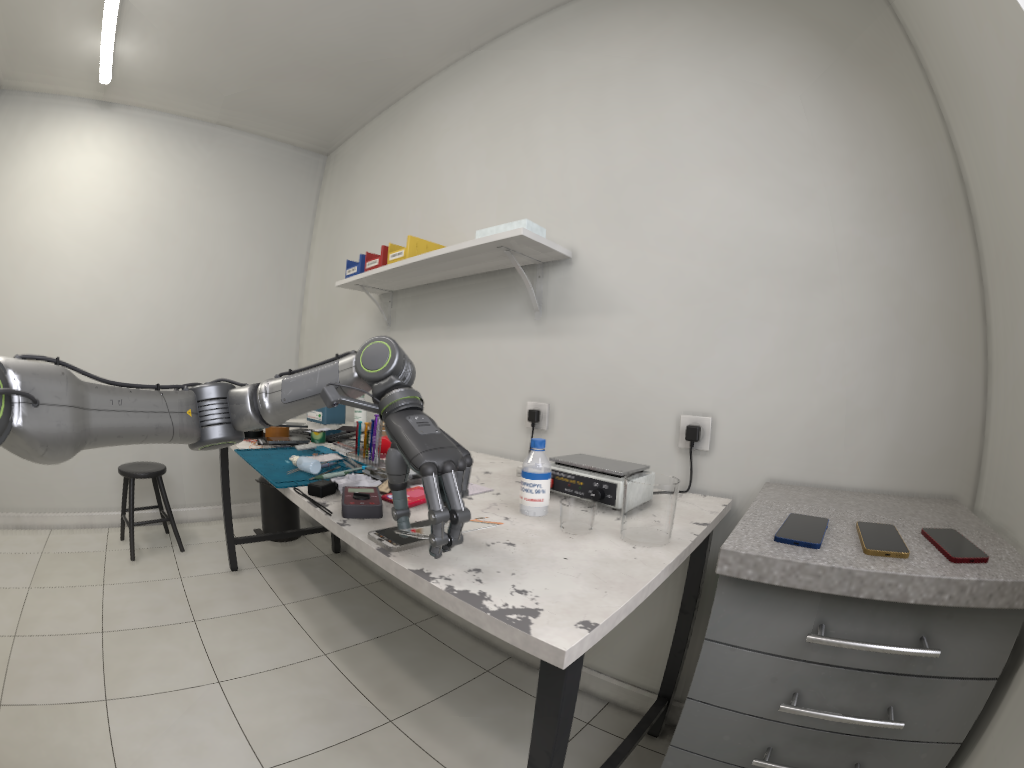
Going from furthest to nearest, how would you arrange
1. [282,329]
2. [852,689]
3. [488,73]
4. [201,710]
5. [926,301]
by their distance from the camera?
[282,329]
[488,73]
[201,710]
[926,301]
[852,689]

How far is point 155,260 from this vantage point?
1837mm

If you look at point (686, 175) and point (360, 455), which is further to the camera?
point (360, 455)

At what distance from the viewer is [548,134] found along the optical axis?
1322 millimetres

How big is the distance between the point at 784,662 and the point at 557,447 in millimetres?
904

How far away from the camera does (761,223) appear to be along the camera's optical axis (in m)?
0.879

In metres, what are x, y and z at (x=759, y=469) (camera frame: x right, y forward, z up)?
(0.588, 0.880, -0.203)

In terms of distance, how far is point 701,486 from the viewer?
3.197 ft

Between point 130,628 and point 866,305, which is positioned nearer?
point 866,305

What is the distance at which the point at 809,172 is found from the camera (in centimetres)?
78.2

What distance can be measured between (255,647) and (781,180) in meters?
2.180

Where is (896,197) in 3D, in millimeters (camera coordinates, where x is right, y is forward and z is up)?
(903, 637, 438)

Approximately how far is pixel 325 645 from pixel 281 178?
9.191 ft

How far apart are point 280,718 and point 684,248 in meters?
1.739

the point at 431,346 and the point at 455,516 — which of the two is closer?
the point at 455,516

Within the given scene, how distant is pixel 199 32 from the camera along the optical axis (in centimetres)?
113.6

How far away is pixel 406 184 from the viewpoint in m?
1.880

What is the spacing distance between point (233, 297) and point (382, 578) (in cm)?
192.6

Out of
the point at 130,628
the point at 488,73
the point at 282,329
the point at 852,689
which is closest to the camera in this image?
the point at 852,689

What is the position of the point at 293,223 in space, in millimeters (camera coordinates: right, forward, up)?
(-1511, 2531, 1110)

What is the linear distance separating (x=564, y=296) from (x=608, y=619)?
1.008m

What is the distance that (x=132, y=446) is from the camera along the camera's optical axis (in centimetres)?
178.7

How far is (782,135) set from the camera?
817 millimetres
